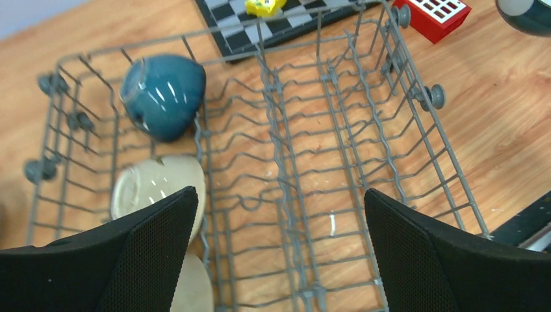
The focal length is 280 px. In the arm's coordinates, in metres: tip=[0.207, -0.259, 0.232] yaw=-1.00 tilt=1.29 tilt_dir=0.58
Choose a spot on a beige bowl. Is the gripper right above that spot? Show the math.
Beige bowl: pixel (157, 177)
Going straight down, the gripper lands at: (289, 245)
Gap right in the image ≈ -0.135 m
Gap up in the image ≈ 0.055 m
Image right, in the arm's axes = (cos(yaw), sin(yaw)) = (cos(-1.00), sin(-1.00)) = (0.540, -0.841)
Image up, in the arm's axes = (-sin(yaw), cos(yaw)) = (0.841, 0.540)
Move = gap right × image right + gap up × image up = -0.135 × (0.540, -0.841) + 0.055 × (0.841, 0.540) = (-0.027, 0.143) m
Goal = tip + move = (0.207, -0.259) + (-0.027, 0.143) = (0.180, -0.116) m
Distance to move = √((-0.027)² + 0.143²) = 0.146 m
Lined up (within 0.02 m)? 0.146 ≥ 0.02, so no
